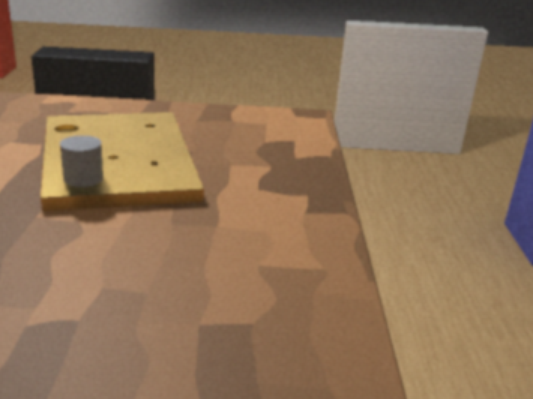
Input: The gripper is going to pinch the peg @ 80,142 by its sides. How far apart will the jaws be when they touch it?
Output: Roughly 1.4 inches.
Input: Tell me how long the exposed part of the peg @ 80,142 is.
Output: Roughly 1.3 inches.
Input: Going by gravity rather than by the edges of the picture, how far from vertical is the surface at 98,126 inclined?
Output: Roughly 90°.
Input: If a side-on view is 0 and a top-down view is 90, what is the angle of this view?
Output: Roughly 26°.
